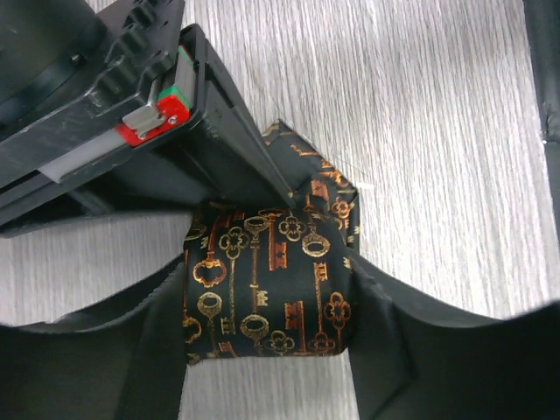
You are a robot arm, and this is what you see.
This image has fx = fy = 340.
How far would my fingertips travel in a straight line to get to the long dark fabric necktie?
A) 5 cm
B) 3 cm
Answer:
B
